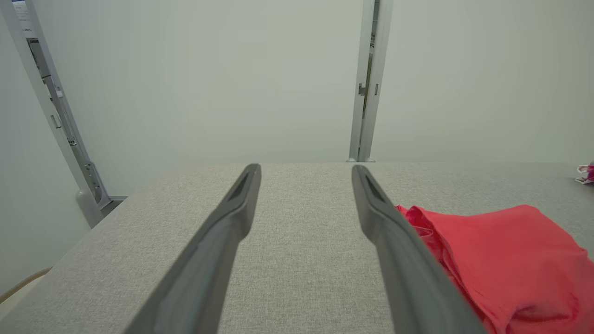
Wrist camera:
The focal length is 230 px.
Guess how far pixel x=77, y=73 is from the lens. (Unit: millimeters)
It's about 702 millimeters away.
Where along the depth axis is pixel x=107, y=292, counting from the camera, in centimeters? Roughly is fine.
Around 24 centimeters.
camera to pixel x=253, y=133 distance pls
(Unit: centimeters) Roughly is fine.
That's 79 centimeters.
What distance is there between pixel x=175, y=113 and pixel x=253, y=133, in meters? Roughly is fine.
Straight line: 0.27 meters.
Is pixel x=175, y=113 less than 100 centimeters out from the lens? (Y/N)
Y
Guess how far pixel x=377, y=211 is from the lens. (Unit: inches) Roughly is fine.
Maybe 3 inches.
